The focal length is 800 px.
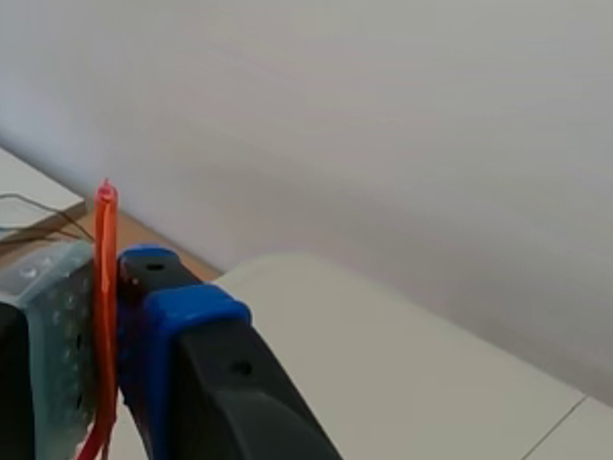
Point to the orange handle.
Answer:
[106, 249]

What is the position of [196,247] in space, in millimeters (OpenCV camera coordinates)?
(-148, 23, 1062)

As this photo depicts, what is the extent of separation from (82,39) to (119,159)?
0.559ft

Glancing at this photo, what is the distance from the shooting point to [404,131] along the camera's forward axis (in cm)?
76.0

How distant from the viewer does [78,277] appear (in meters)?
0.11

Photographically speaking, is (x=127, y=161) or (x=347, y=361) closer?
(x=347, y=361)

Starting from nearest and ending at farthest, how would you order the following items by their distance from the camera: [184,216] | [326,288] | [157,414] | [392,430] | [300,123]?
[157,414], [392,430], [326,288], [300,123], [184,216]

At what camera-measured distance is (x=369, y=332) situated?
61.7 cm

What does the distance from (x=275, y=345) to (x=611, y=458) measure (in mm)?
234

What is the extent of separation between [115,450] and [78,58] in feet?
2.27

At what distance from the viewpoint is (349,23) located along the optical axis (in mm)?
749

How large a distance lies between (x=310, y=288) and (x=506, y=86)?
0.23 m

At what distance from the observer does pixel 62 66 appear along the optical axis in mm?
1088

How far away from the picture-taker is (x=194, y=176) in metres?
1.00

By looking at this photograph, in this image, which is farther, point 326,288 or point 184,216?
point 184,216

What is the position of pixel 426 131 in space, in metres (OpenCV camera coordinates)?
(0.106, -0.088, 0.745)

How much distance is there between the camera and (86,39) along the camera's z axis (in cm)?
102.5

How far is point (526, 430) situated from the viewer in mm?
545
